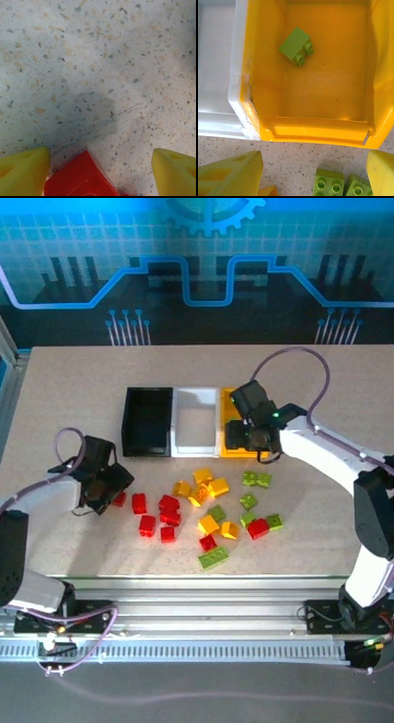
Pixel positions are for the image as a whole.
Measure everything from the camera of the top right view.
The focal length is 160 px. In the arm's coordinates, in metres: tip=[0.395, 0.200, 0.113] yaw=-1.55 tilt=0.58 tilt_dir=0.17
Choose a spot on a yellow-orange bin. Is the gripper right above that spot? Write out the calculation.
Yellow-orange bin: pixel (319, 132)
Where the gripper would land: (320, 142)
Offset right in the image ~ 0.000 m
Offset up in the image ~ 0.010 m
Image right, in the arm's axes = (cos(yaw), sin(yaw)) = (cos(-1.55), sin(-1.55)) = (0.021, -1.000)
Image up, in the arm's axes = (-sin(yaw), cos(yaw)) = (1.000, 0.021)
Move = offset right * image right + offset up * image up = 0.000 * (0.021, -1.000) + 0.010 * (1.000, 0.021) = (0.010, 0.000) m
Goal = tip + move = (0.395, 0.200) + (0.010, 0.000) = (0.405, 0.200) m
Length of the move = sqrt(0.010**2 + 0.000**2) = 0.010 m
Lined up (within 0.02 m)? 0.010 < 0.02, so yes
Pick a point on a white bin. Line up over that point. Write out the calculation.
White bin: pixel (209, 118)
Where the gripper would land: (320, 142)
Offset right in the image ~ -0.113 m
Offset up in the image ~ 0.024 m
Image right, in the arm's axes = (cos(yaw), sin(yaw)) = (cos(-1.55), sin(-1.55)) = (0.021, -1.000)
Image up, in the arm's axes = (-sin(yaw), cos(yaw)) = (1.000, 0.021)
Move = offset right * image right + offset up * image up = -0.113 * (0.021, -1.000) + 0.024 * (1.000, 0.021) = (0.022, 0.114) m
Goal = tip + move = (0.395, 0.200) + (0.022, 0.114) = (0.417, 0.314) m
Length of the move = sqrt(0.022**2 + 0.114**2) = 0.116 m
Lined up before moving (within 0.02 m)? 0.116 >= 0.02, so no
